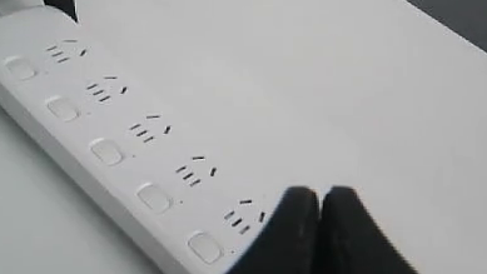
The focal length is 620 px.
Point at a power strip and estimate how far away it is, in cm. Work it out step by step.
Location: (135, 159)
Edges: (72, 177), (154, 96)
Apparent size = √((154 - 72)² + (177 - 96)²) = 115 px
Physical size ≈ 7.3 cm
Depth = focal length · physical size / apparent size = 620 · 7.3 / 115 = 39.4 cm
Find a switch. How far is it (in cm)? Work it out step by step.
Location: (153, 197)
Edges: (143, 186), (166, 209)
Apparent size = √((166 - 143)² + (209 - 186)²) = 33 px
Physical size ≈ 1.9 cm
Depth = focal length · physical size / apparent size = 620 · 1.9 / 33 = 35.7 cm
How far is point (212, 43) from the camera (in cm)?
51.1
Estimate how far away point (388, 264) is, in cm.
8.6
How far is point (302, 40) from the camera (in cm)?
55.0
